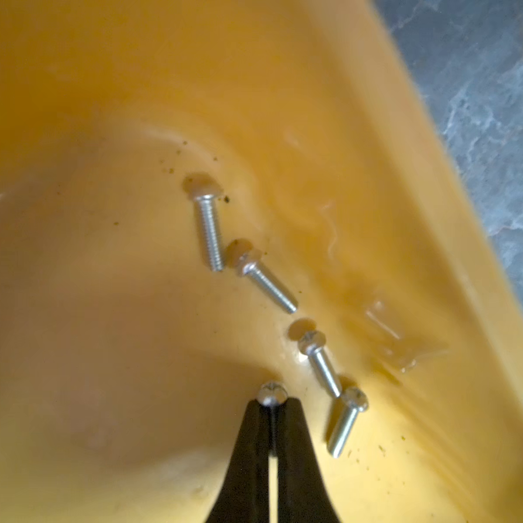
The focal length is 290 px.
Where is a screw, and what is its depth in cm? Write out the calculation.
Pixel: (354, 398)
Edges: (327, 447), (360, 390)
Size in the image = √((360 - 327)² + (447 - 390)²) = 66 px
Real size ≈ 2.3 cm
Distance from the camera = focal length · real size / size in the image = 290 · 2.3 / 66 = 10.1 cm
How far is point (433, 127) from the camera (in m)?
0.10
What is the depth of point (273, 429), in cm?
9.0
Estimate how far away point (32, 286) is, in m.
0.09
